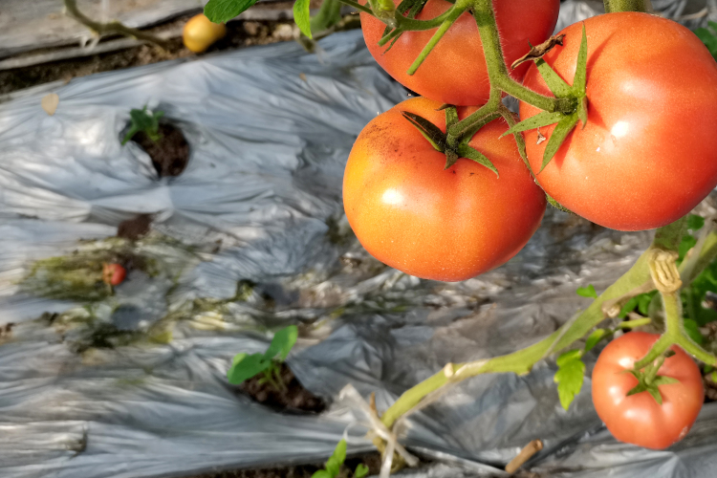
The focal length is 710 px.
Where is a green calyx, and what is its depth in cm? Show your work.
Pixel: (563, 97)
Opposite edges: (541, 171), (580, 26)
Span in the image = √((580 - 541)² + (171 - 26)²) = 150 px
True span ≈ 5.2 cm
Distance from the camera = focal length × true span / span in the image = 710 × 5.2 / 150 = 24.6 cm
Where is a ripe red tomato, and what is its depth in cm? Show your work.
Pixel: (638, 124)
Opposite edges: (621, 229), (655, 16)
Span in the image = √((655 - 621)² + (229 - 16)²) = 216 px
True span ≈ 7.5 cm
Distance from the camera = focal length × true span / span in the image = 710 × 7.5 / 216 = 24.7 cm
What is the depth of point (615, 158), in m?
0.25
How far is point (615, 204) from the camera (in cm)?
25.3
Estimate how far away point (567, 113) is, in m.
0.25
